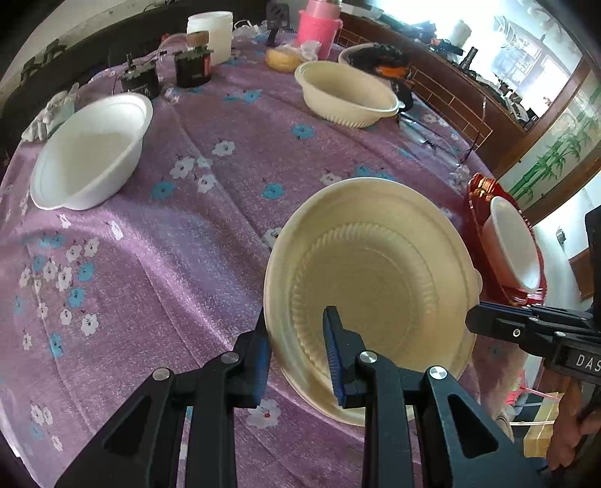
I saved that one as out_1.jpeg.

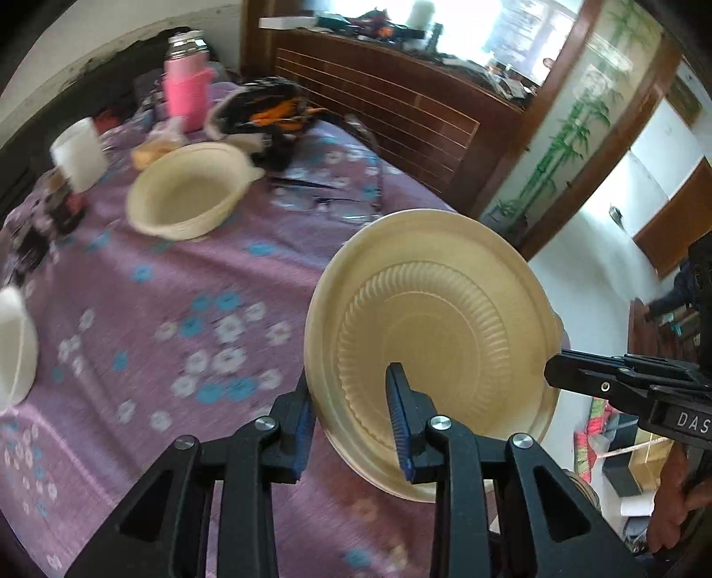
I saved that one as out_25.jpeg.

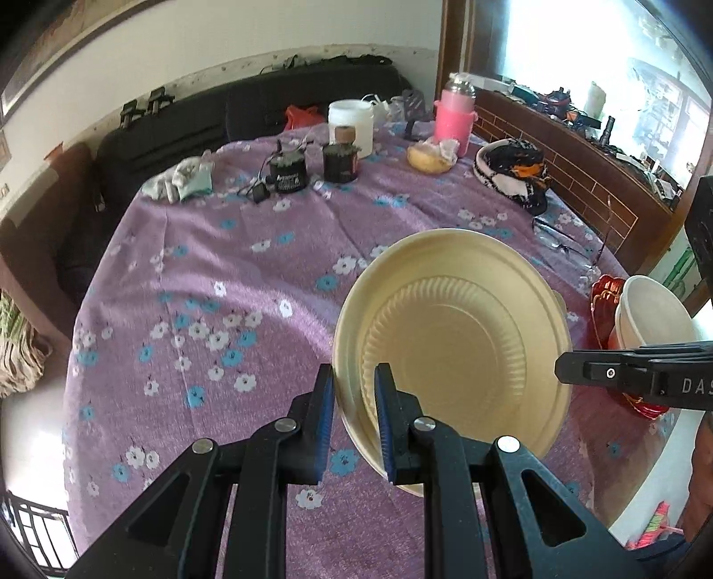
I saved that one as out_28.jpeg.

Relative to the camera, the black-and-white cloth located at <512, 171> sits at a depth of 16.0 inches.
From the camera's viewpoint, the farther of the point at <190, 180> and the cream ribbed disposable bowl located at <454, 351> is the point at <190, 180>.
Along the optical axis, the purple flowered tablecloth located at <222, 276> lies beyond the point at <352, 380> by 6.8 inches.
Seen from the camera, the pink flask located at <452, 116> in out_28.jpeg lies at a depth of 16.9 inches.
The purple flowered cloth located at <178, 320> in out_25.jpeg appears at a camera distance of 8.4 inches.
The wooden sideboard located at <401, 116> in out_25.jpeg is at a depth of 30.0 inches.
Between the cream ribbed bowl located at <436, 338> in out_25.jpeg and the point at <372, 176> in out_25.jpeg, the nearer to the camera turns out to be the cream ribbed bowl located at <436, 338> in out_25.jpeg.
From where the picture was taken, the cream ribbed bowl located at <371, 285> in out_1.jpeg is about 6.0 inches away.
